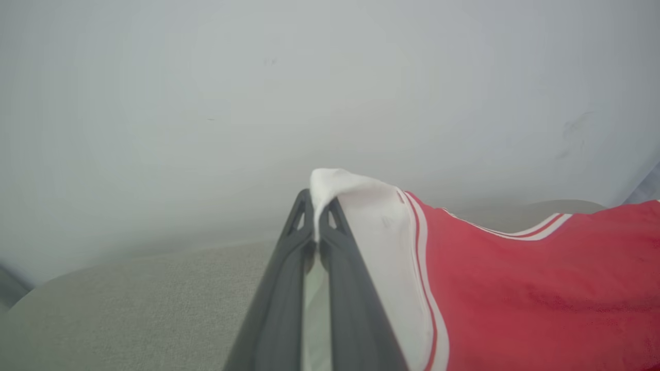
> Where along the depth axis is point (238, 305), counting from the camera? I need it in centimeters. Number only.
32.3
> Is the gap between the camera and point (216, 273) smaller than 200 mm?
No.
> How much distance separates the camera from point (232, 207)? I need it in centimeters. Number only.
54.7
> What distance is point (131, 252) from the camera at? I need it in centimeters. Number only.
54.0
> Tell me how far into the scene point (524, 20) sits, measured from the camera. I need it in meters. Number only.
0.424
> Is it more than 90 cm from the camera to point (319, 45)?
No.
